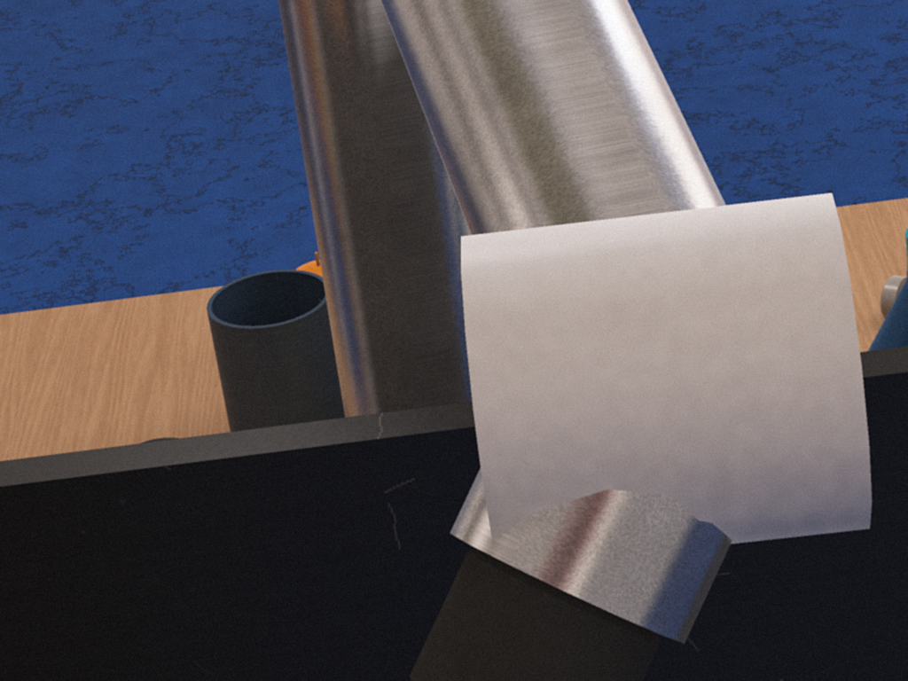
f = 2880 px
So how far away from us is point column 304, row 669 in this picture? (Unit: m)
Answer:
1.15
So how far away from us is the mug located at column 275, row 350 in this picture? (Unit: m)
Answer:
1.83
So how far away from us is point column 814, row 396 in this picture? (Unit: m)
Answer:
0.83
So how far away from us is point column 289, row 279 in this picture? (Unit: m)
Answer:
1.89
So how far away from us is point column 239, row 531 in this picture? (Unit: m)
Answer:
1.12
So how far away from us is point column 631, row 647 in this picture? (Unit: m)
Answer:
0.86
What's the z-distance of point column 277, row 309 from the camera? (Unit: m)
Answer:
1.91
